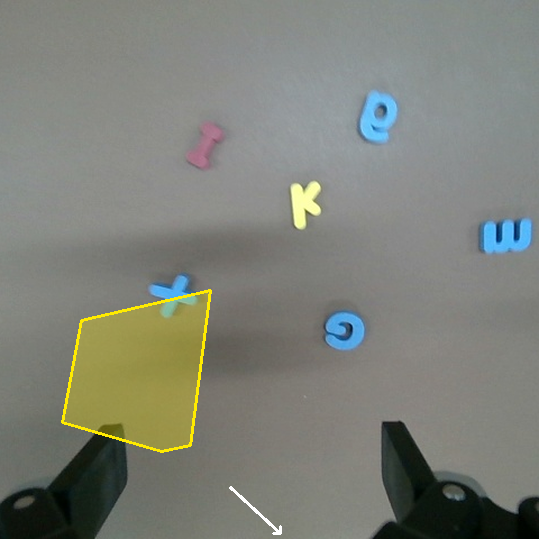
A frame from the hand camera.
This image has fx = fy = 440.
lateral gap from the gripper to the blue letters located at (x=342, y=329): Right by 2.4 in
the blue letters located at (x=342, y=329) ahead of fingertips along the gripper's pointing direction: 7.3 in
